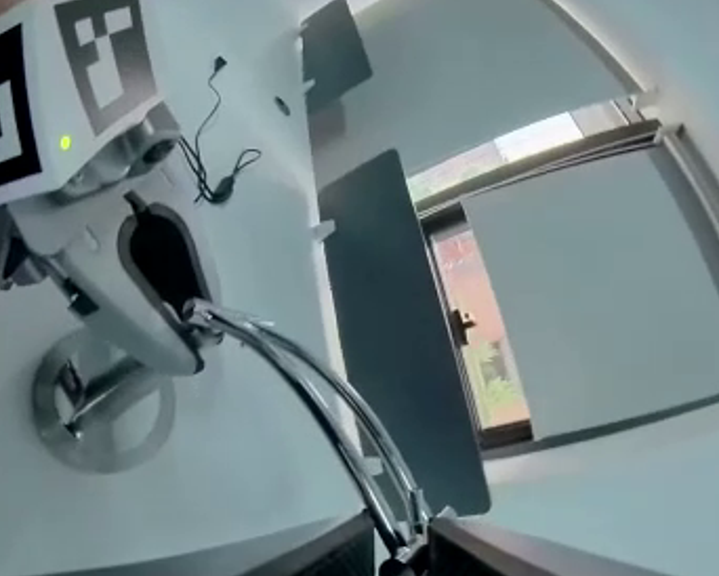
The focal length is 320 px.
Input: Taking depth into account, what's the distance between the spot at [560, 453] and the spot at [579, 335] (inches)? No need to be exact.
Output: 12
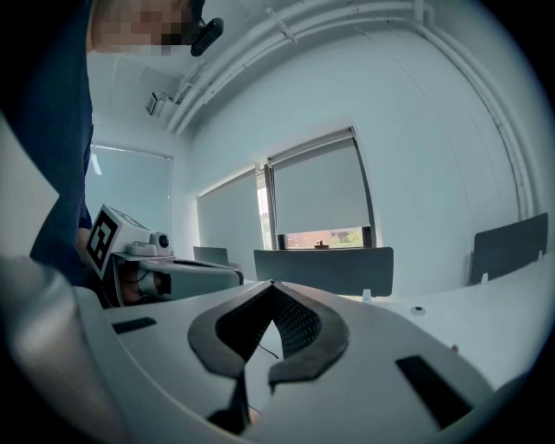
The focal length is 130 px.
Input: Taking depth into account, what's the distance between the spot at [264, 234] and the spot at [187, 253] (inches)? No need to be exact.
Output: 53
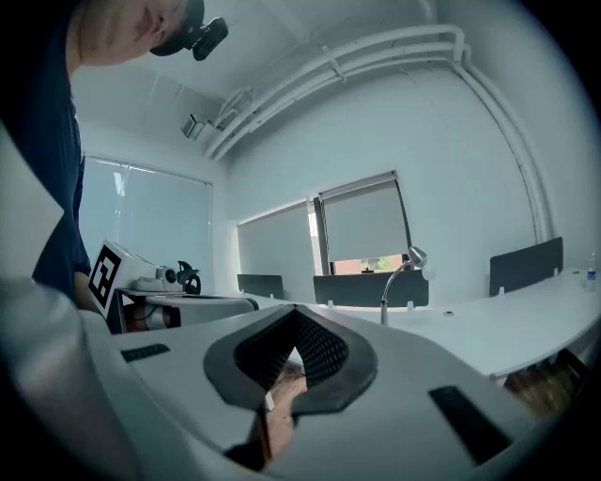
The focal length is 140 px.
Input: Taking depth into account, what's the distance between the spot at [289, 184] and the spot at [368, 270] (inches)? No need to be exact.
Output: 45
